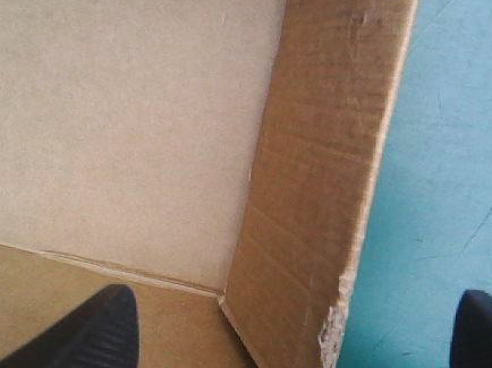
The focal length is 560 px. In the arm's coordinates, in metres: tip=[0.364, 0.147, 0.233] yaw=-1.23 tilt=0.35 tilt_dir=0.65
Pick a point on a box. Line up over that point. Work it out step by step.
Box: at (160, 109)
Going straight down, the gripper lands at: (323, 237)
Gap right in the picture: about -0.080 m
Gap up in the picture: about 0.060 m
Picture right, in the arm's axes = (cos(yaw), sin(yaw)) = (cos(-1.23), sin(-1.23)) = (0.334, -0.942)
Picture up, in the arm's axes = (-sin(yaw), cos(yaw)) = (0.942, 0.334)
Move = gap right * picture right + gap up * picture up = -0.080 * (0.334, -0.942) + 0.060 * (0.942, 0.334) = (0.030, 0.095) m
Goal = tip + move = (0.364, 0.147) + (0.030, 0.095) = (0.394, 0.242) m
Distance to move = sqrt(0.030^2 + 0.095^2) = 0.100 m
Already lined up (within 0.02 m)? 0.100 >= 0.02, so no
